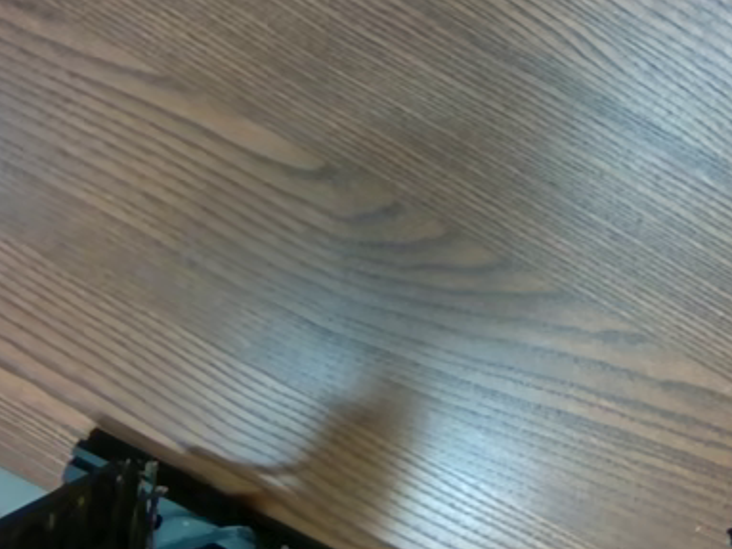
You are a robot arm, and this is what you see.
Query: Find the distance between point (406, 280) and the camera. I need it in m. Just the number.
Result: 0.322
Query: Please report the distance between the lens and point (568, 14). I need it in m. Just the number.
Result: 0.271
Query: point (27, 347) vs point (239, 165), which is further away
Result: point (27, 347)
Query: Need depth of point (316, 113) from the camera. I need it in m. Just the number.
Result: 0.311
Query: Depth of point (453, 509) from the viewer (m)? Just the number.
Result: 0.351
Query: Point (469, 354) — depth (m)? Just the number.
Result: 0.325
